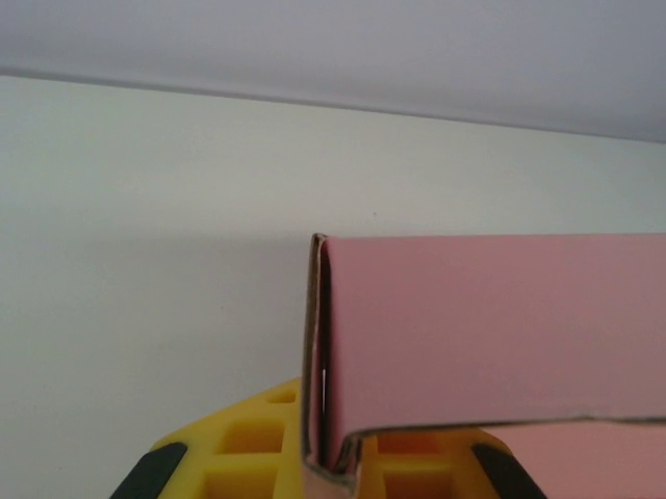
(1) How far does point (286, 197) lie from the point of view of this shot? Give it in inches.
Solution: 14.2 inches.
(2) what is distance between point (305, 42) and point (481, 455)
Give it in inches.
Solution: 18.9 inches.
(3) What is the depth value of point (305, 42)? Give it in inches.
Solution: 18.0 inches.
